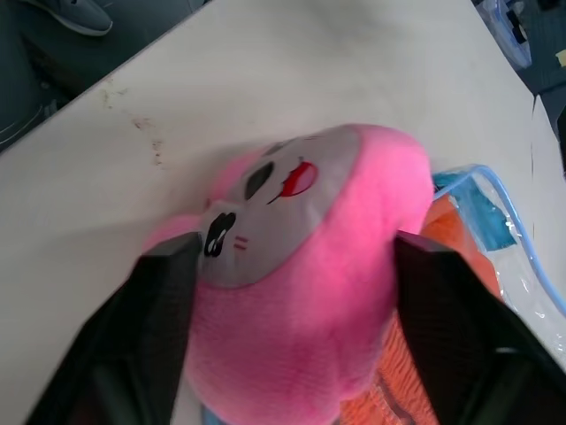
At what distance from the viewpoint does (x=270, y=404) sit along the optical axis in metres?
0.087

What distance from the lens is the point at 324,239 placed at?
84mm

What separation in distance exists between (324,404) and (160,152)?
11.5 cm

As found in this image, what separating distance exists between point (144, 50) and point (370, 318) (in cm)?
15.3

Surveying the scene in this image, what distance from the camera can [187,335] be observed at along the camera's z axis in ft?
0.282

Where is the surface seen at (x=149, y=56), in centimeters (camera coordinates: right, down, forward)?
(-6.0, -7.3, 16.2)

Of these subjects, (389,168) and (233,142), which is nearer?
(389,168)

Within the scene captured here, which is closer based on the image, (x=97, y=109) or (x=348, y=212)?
(x=348, y=212)

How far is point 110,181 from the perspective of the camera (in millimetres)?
133

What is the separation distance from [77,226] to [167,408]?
7.6 cm

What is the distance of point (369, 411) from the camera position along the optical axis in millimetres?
138

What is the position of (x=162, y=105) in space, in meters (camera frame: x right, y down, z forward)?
(-0.052, -0.048, 0.157)

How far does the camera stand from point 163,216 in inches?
5.56

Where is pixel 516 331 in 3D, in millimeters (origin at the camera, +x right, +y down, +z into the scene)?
(44, 22, 63)

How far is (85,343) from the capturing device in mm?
64

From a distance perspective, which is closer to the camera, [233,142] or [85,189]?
[85,189]

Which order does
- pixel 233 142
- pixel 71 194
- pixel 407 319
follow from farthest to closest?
pixel 233 142, pixel 71 194, pixel 407 319

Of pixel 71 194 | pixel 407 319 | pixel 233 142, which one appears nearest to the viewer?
pixel 407 319

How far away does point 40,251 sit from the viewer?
11.2 centimetres

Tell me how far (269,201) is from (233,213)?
0.55 inches

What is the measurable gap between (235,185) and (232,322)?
0.051m

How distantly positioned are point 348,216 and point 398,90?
0.851ft

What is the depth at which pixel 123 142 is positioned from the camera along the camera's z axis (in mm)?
141
